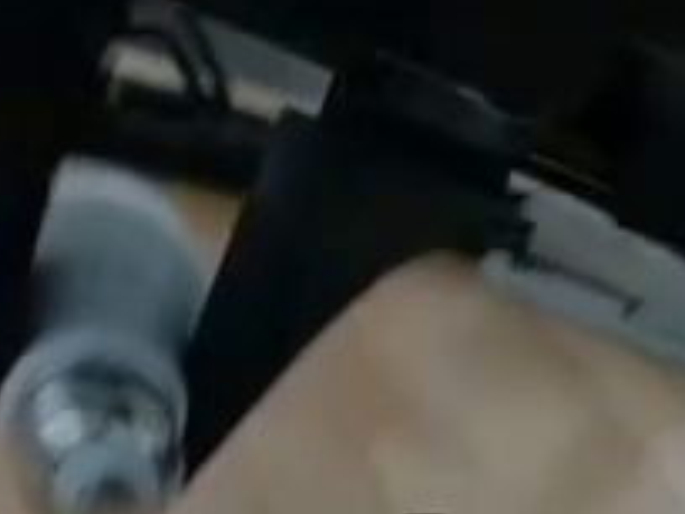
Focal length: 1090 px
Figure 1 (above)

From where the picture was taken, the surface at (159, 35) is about 52.7 cm away.
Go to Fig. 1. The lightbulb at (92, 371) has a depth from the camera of 17.1 cm.
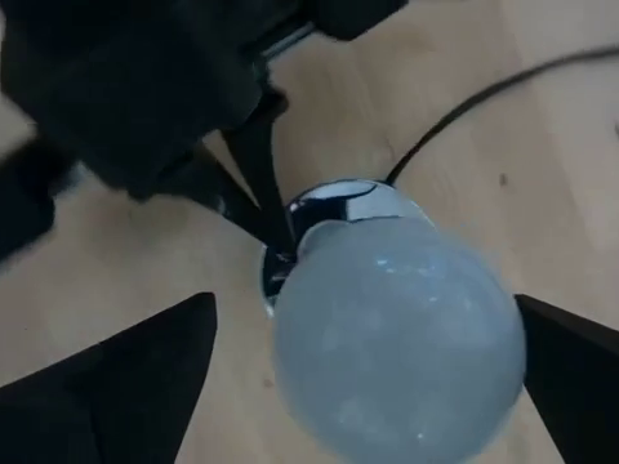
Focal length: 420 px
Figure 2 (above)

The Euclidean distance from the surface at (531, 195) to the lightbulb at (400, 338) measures 18.6 cm.
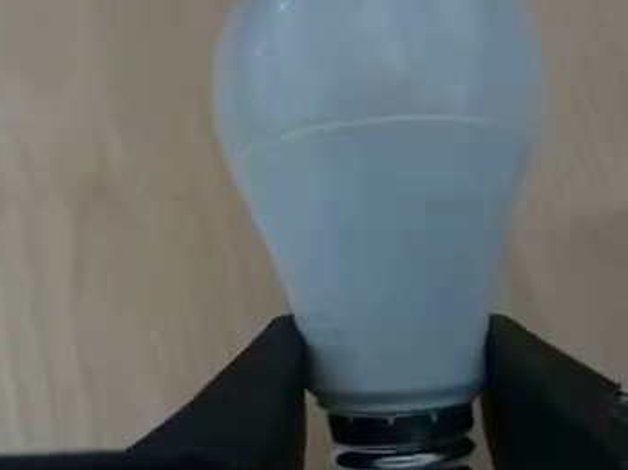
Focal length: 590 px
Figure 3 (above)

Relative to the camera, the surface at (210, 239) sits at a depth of 14.2 cm.
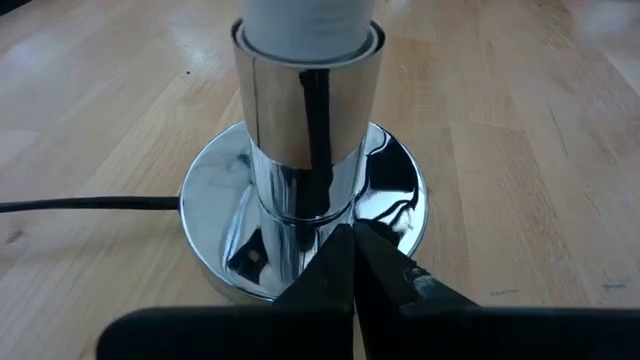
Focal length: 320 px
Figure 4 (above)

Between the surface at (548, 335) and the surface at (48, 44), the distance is 27.1 cm.
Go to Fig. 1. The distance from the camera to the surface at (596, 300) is 52.7 cm.
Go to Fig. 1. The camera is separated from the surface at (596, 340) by 51.4 cm.
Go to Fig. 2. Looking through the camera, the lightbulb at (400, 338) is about 8.5 cm away.
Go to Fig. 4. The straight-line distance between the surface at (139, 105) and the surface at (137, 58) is 4.5 cm.
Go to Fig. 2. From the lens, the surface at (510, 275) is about 23.4 cm away.
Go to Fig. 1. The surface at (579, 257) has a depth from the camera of 52.4 cm.
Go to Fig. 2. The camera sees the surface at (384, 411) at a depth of 8.5 cm.
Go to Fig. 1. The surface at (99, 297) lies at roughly 18.4 cm from the camera.
